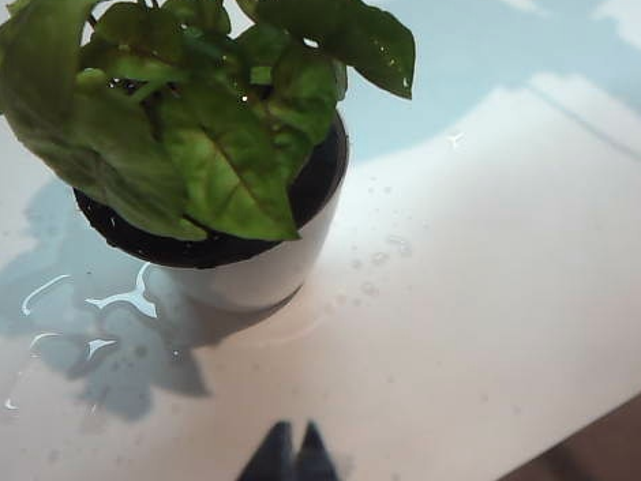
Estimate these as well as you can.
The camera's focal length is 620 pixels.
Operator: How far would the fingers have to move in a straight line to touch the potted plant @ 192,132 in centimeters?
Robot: 14.6 centimeters
